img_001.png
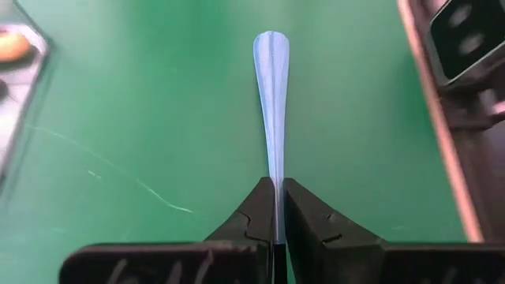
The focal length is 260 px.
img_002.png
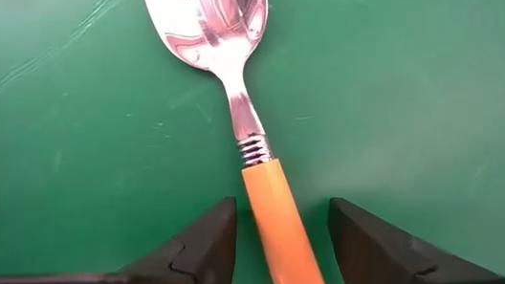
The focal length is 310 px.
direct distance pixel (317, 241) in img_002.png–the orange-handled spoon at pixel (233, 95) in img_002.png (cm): 5.9
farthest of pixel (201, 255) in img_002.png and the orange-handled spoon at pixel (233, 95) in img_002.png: orange-handled spoon at pixel (233, 95) in img_002.png
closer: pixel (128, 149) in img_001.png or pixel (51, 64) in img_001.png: pixel (128, 149) in img_001.png
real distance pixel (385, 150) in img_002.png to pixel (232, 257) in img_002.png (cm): 6.3
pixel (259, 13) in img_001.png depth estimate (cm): 17.0
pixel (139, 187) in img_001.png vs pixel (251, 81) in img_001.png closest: pixel (139, 187) in img_001.png
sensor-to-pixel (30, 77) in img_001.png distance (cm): 15.4
